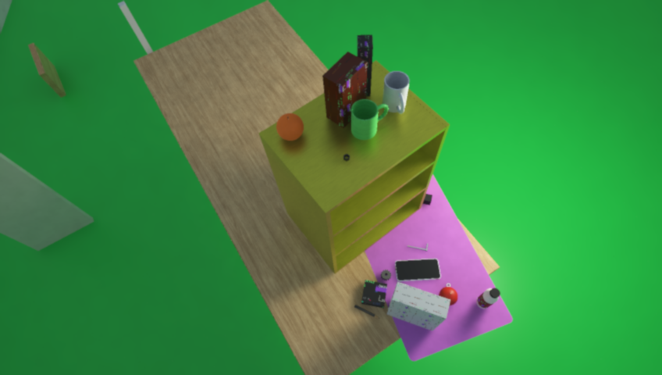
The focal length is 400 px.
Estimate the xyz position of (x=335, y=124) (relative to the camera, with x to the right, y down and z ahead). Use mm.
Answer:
(12, -174, 1120)

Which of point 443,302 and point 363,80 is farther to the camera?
point 443,302

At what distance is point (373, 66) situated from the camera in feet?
3.983

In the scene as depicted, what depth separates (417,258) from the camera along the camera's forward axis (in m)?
1.482

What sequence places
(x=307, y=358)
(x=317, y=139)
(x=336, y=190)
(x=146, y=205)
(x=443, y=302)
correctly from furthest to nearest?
1. (x=146, y=205)
2. (x=307, y=358)
3. (x=443, y=302)
4. (x=317, y=139)
5. (x=336, y=190)

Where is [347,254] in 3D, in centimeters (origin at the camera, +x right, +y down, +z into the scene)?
(6.2, 24.6, 149.0)

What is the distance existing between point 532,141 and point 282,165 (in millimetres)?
2094

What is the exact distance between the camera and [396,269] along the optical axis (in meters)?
1.460

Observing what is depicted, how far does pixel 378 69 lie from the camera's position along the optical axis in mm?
1207

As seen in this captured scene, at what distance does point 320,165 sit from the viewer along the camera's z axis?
1.061 meters

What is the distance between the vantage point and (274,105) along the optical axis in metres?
1.854

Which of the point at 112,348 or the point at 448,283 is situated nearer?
the point at 448,283

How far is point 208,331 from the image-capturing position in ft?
7.066

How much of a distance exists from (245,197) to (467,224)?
136.5cm

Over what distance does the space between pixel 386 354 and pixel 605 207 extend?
5.073 feet

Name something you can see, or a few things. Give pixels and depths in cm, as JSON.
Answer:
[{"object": "bottle", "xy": [488, 298], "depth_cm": 129.8}, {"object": "phone", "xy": [418, 269], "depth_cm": 145.5}, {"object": "box", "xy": [344, 87], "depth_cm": 97.8}]

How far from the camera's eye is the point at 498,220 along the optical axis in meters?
2.363

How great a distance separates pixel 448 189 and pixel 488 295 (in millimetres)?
1244
